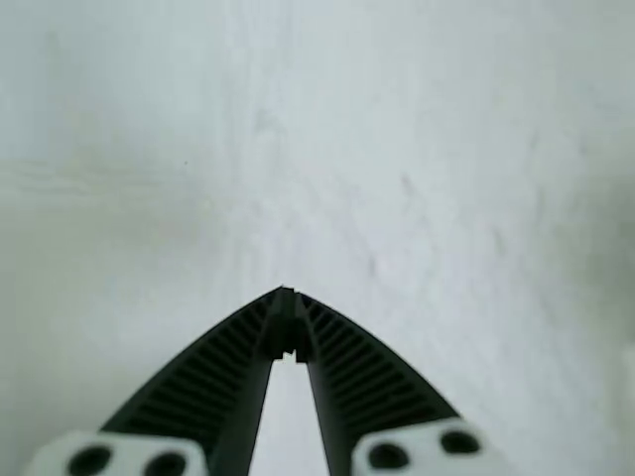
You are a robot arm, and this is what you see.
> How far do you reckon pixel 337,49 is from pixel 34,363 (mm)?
205 millimeters
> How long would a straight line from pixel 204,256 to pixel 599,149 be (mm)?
179 millimeters
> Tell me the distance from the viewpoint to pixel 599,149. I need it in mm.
192 millimeters
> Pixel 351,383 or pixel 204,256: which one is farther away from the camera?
pixel 204,256
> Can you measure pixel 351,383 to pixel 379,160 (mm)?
127 millimeters
